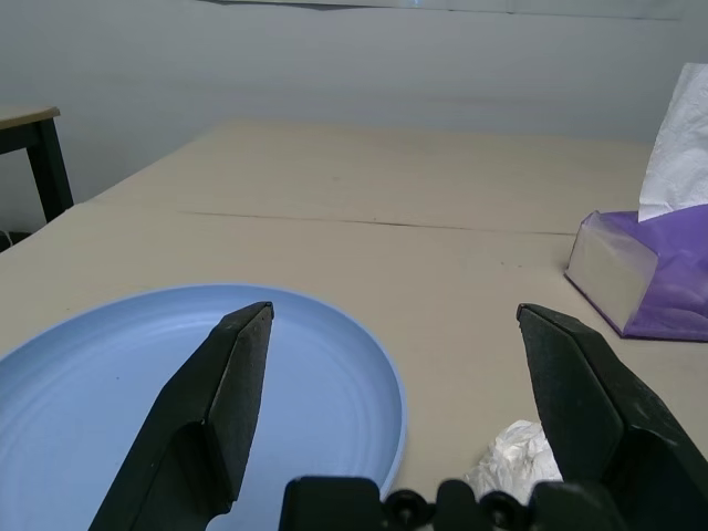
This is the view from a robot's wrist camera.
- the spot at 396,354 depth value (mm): 260
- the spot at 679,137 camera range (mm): 286
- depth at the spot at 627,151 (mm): 876
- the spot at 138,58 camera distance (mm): 1148
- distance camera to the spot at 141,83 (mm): 1178
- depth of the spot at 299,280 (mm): 330
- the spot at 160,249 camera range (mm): 363
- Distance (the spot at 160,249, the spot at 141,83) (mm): 1045
